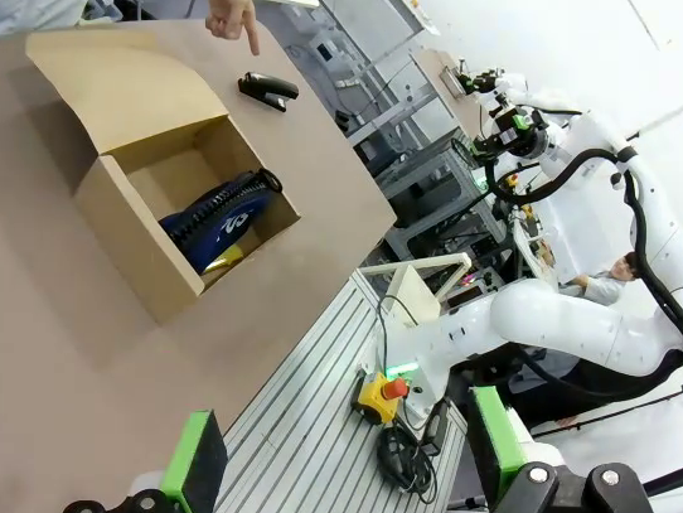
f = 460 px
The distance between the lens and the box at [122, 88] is 18.7 in.
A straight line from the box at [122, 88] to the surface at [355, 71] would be 136.4 in long.
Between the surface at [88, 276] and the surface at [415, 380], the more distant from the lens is the surface at [415, 380].
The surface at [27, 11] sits 18.3 in from the camera.
